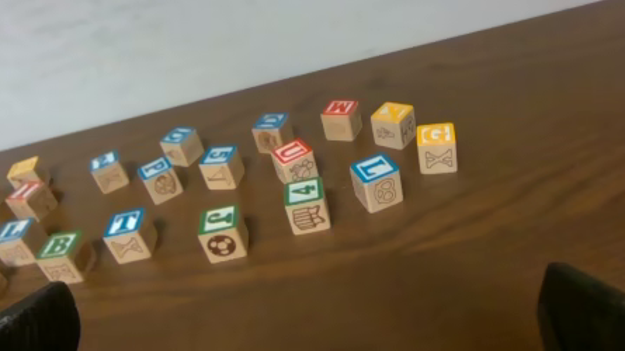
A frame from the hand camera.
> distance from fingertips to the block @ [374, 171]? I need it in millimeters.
263
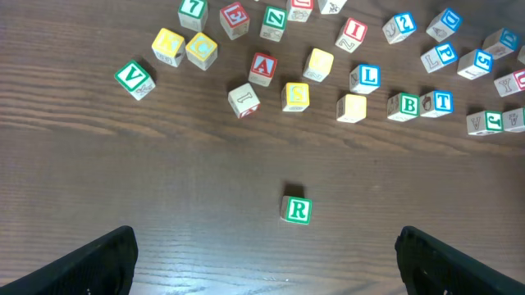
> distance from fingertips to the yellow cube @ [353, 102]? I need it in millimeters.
300
